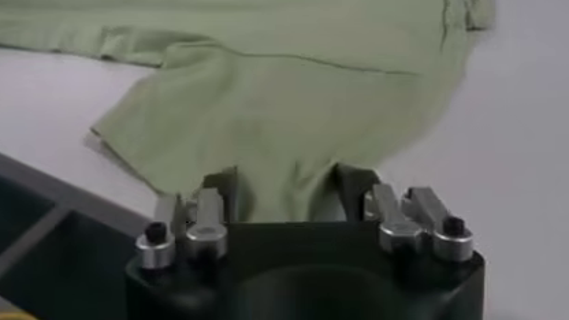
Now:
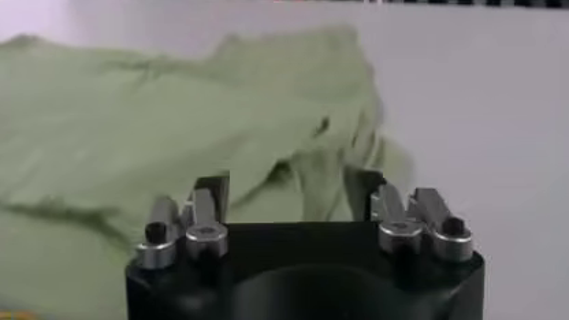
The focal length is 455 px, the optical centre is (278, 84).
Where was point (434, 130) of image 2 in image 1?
[513, 30]
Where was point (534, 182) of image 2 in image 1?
out of view
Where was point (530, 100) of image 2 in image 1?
out of view
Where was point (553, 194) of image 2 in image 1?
out of view
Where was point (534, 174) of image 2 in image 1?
out of view
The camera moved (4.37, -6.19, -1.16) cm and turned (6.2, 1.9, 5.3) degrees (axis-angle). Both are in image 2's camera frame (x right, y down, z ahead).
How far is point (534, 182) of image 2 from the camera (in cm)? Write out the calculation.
Match in image 1: out of view, so can't triangulate
Estimated depth ≈ 33.1 cm
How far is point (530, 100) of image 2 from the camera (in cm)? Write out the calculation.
Match in image 1: out of view, so can't triangulate
Estimated depth ≈ 42.1 cm
